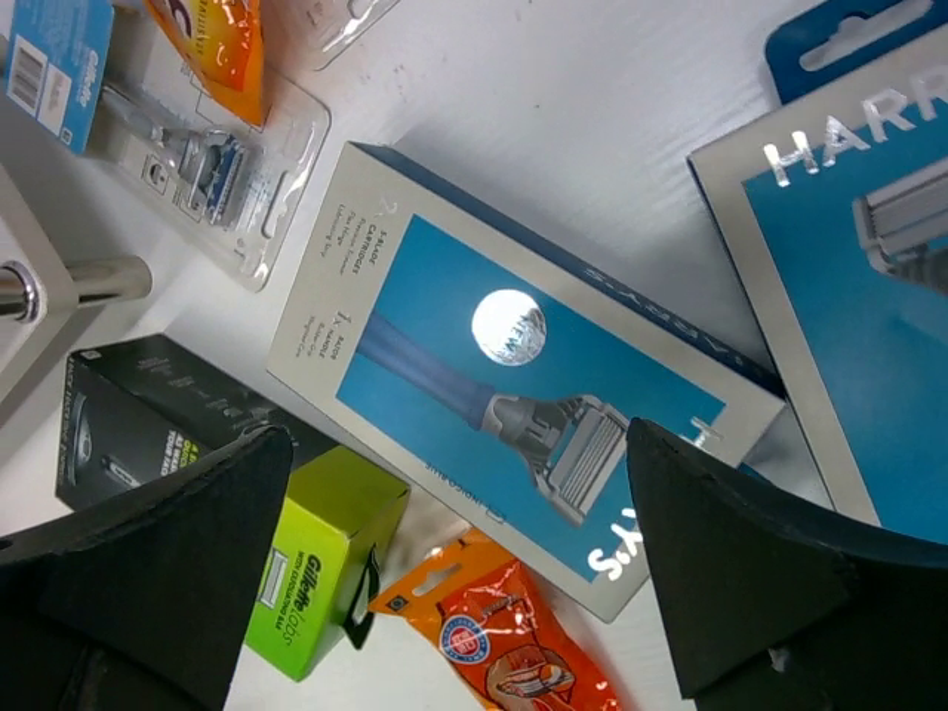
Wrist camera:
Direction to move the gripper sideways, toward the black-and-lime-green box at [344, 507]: left.
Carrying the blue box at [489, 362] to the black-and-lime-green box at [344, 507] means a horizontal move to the left in the frame.
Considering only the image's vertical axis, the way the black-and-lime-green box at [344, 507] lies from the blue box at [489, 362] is down.
